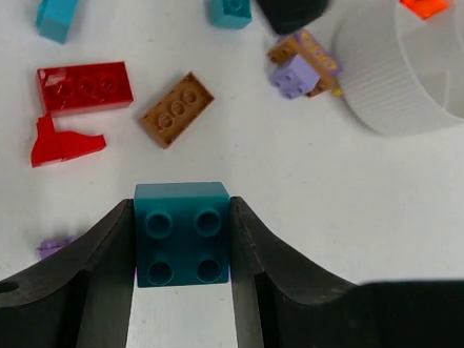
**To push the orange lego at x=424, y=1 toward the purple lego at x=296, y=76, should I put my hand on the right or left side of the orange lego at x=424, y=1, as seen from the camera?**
right

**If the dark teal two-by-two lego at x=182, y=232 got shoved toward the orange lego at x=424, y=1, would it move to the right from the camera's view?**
yes

